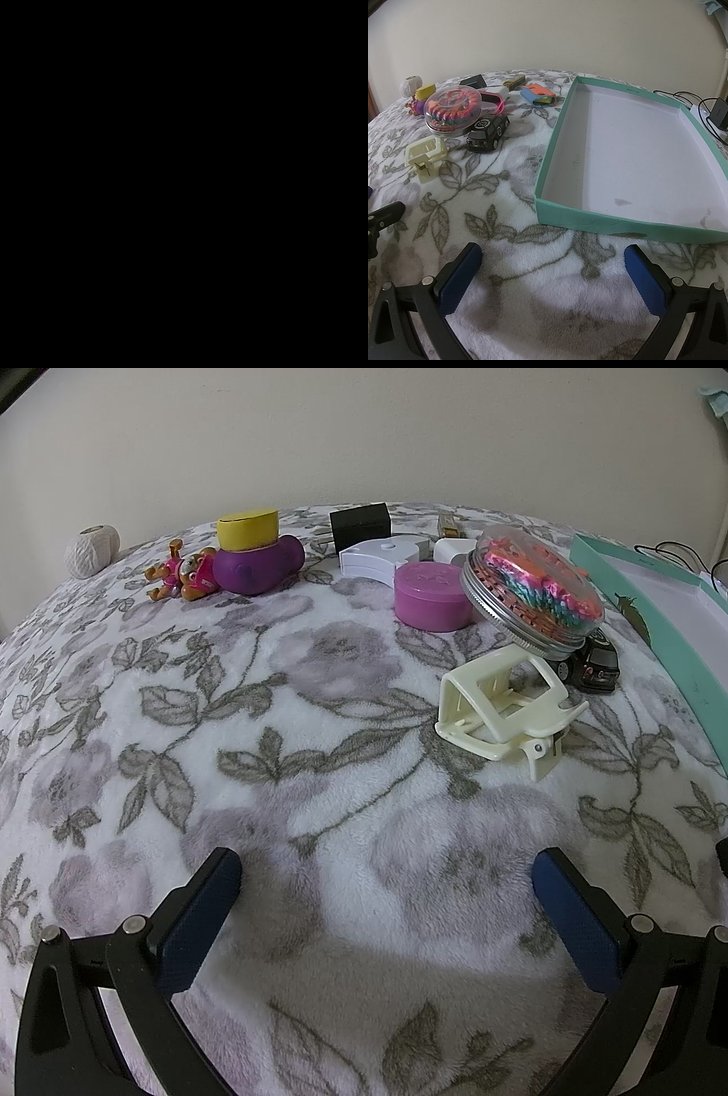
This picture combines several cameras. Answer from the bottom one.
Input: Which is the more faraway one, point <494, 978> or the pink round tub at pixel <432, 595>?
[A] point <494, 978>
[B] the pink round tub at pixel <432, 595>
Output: [B] the pink round tub at pixel <432, 595>
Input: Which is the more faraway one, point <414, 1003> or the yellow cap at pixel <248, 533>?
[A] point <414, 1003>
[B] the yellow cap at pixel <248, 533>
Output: [B] the yellow cap at pixel <248, 533>
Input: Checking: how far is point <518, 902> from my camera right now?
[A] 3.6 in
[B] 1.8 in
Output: [A] 3.6 in
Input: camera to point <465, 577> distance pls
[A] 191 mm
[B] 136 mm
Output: [B] 136 mm
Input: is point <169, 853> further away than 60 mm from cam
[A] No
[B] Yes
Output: [B] Yes
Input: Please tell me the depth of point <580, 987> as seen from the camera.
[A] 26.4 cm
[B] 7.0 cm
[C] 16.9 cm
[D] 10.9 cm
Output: [B] 7.0 cm
